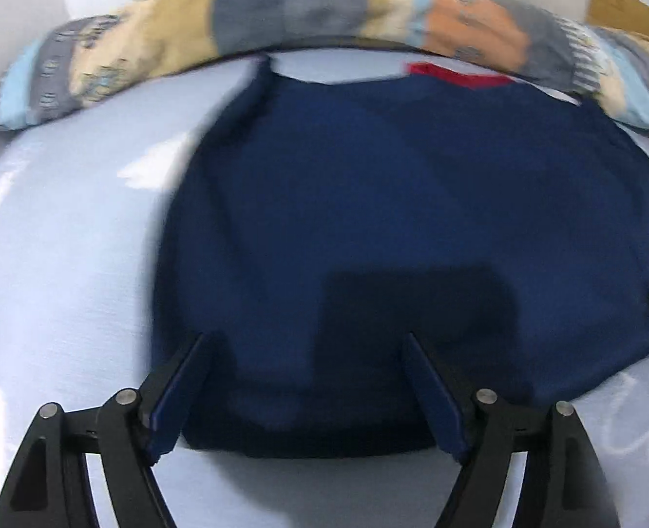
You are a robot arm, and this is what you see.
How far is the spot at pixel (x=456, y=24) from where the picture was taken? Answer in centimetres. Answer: 31.3 centimetres.
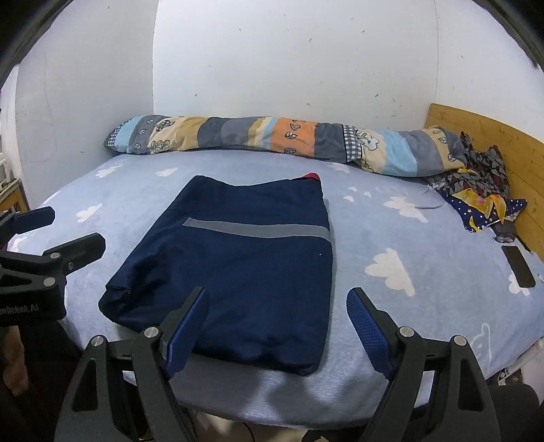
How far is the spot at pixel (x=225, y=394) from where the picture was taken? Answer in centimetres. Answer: 15.4 centimetres.
